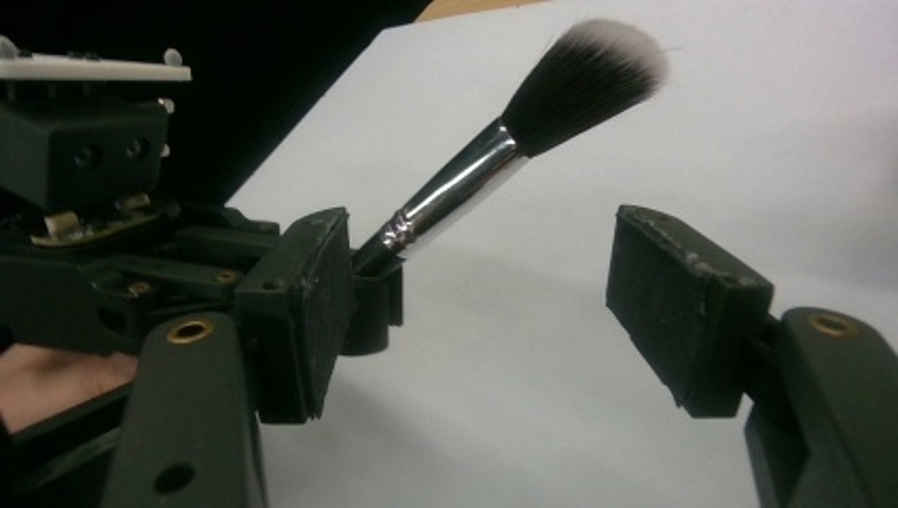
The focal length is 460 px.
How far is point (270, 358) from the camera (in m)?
0.074
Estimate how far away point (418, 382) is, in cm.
24.3
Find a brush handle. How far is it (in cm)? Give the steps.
Location: (481, 166)
Edge pixels: (420, 188), (451, 223)
Size in the image = sqrt((451 - 420)**2 + (223 - 188)**2) = 47 px
True size ~ 1.3 cm
Distance = focal length * true size / size in the image = 460 * 1.3 / 47 = 12.7 cm
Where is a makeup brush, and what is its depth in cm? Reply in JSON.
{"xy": [600, 70], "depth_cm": 10.0}
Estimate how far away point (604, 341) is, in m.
0.209
